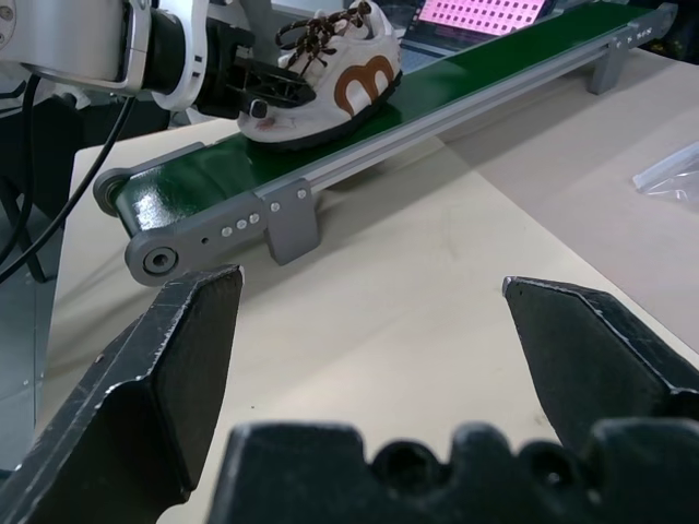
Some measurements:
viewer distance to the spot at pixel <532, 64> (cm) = 42.1
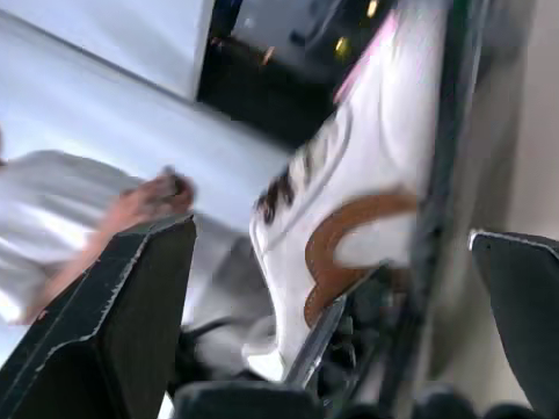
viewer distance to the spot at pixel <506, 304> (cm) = 9.0
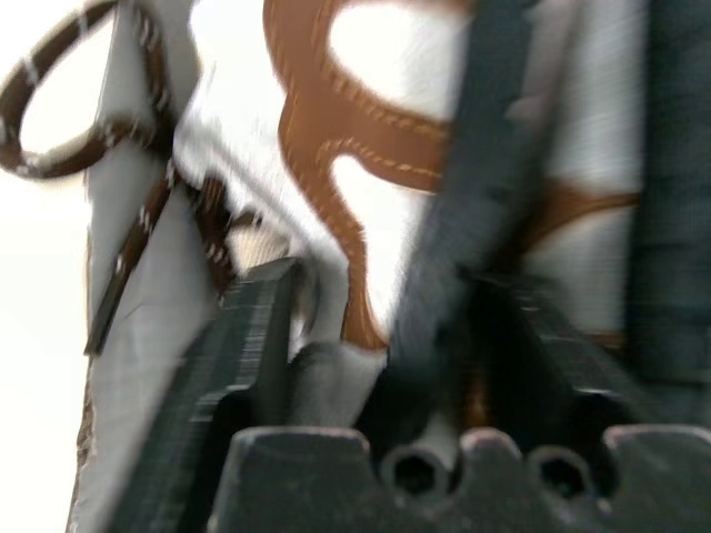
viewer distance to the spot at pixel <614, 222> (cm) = 8.5
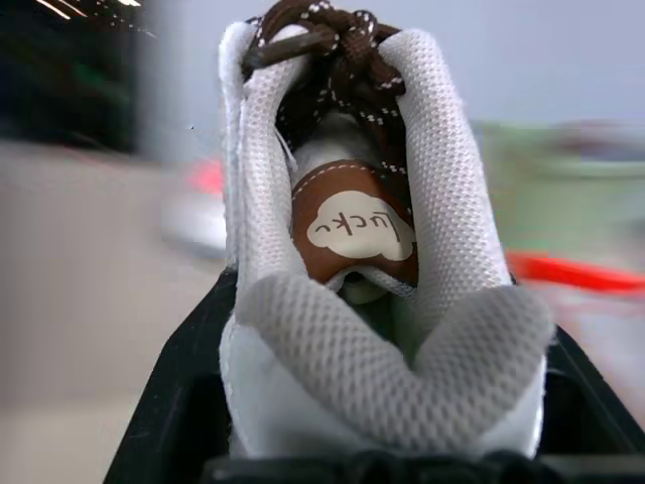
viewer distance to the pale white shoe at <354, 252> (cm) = 8.1
